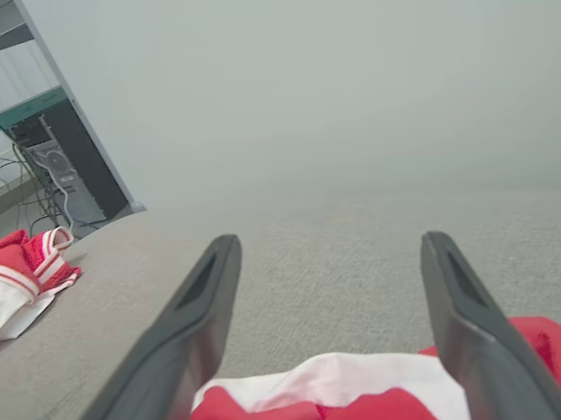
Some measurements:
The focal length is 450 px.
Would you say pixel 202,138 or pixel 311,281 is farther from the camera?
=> Pixel 202,138 is the farther one.
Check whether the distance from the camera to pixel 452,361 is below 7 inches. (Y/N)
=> Y
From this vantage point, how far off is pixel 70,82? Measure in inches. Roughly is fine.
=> The depth is 40 inches.
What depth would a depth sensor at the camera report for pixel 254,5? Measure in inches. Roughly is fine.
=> Its depth is about 28 inches.
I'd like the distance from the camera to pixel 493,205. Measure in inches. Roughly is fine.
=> Roughly 14 inches.
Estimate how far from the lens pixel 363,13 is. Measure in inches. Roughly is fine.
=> That's 25 inches.
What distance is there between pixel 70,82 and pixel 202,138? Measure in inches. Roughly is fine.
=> approx 14 inches
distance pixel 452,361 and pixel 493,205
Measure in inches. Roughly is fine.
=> The distance is about 12 inches.
